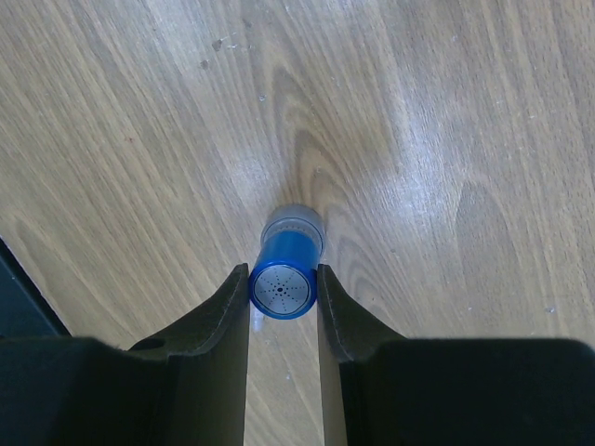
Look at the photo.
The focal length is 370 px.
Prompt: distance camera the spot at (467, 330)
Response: 22 cm.

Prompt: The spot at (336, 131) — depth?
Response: 18 cm.

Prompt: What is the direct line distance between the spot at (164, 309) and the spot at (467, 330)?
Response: 18 cm.

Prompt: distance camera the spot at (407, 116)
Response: 17 cm.

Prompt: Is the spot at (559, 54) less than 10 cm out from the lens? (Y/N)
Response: N.

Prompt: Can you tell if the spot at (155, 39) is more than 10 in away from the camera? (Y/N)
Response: N.

